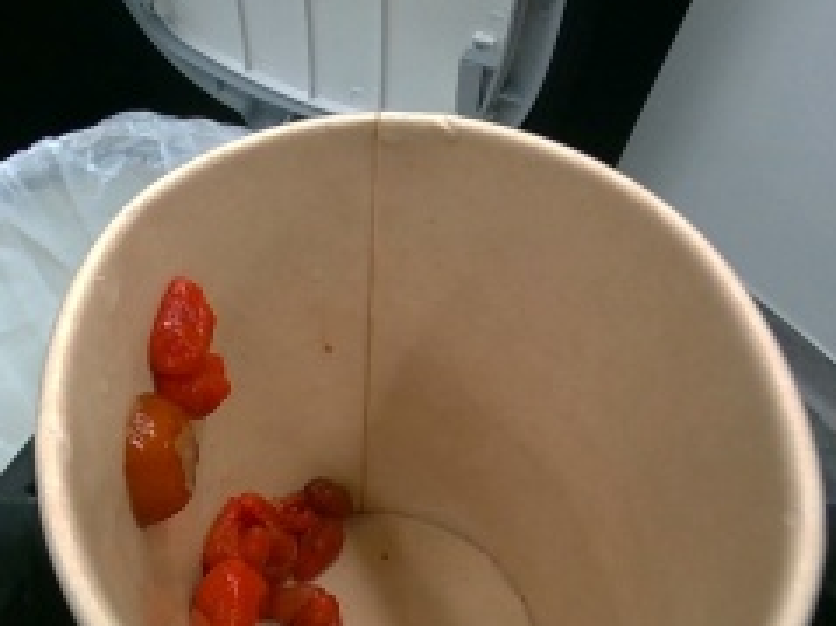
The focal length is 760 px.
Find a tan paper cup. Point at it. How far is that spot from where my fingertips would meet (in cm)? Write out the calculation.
Where the fingertips would meet: at (372, 407), depth ≈ 11.2 cm
Tan paper cup: at (498, 347), depth ≈ 12.4 cm
Forward = object depth − fingertip depth = 12.4 − 11.2 = 1.2 cm
Right of the fingertips ≈ 2.2 cm
Down from the fingertips ≈ -0.9 cm
Total distance = √(forward² + right² + down²) = √(1.2² + 2.2² + (-0.9)²) = 2.7 cm
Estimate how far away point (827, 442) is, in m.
1.372
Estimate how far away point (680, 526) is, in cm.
8.8
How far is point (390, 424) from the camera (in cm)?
15.6
